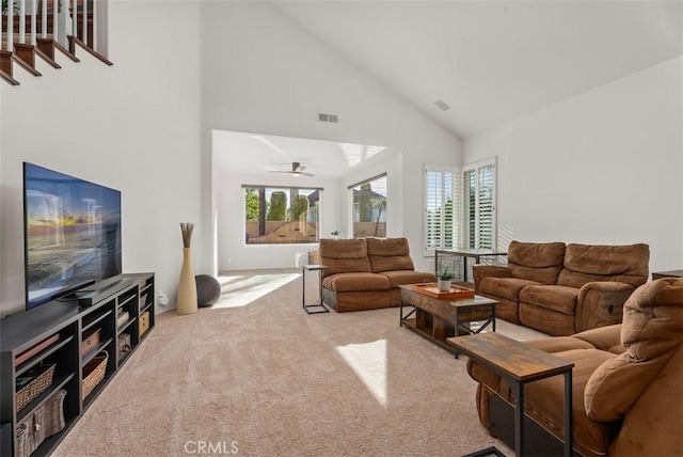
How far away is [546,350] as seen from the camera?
1798 millimetres

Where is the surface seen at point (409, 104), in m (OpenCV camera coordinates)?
(1.26, -2.31, 6.04)

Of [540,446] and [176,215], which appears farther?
[176,215]

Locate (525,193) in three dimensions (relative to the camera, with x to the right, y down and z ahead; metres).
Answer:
(2.78, -0.52, 4.90)

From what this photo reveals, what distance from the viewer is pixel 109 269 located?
107 inches

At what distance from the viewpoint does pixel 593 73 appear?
3732 millimetres

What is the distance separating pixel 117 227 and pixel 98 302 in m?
0.95

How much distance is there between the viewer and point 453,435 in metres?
1.72

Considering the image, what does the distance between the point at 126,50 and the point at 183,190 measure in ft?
5.65

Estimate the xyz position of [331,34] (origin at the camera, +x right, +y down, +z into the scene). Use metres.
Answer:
(-0.16, -3.14, 5.27)

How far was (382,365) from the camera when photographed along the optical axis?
8.38 feet

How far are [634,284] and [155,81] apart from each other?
572cm

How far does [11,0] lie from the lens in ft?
7.20

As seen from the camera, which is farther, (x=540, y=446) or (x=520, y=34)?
(x=520, y=34)

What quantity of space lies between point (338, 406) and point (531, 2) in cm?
414

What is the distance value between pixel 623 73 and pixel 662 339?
12.5ft

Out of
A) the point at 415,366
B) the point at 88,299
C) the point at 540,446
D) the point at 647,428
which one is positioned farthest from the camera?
the point at 415,366

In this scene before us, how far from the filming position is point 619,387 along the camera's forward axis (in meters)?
1.14

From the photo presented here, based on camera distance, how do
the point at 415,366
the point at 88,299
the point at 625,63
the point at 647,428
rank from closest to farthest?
the point at 647,428, the point at 88,299, the point at 415,366, the point at 625,63

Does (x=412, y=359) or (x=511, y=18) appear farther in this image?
(x=511, y=18)

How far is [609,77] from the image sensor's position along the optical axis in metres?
3.70

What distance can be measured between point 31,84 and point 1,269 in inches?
53.1

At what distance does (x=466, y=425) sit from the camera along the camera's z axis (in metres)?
1.80
